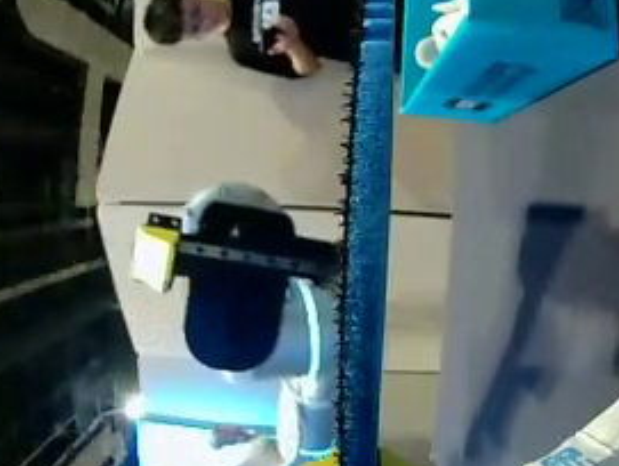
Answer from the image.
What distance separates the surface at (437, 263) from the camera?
roughly 170.6cm
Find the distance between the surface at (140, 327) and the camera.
roughly 202.1cm
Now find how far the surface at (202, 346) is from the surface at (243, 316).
roughly 3.5cm
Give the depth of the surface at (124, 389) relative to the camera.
roughly 610.9cm
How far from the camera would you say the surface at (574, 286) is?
roughly 40.7cm
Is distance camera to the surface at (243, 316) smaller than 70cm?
yes
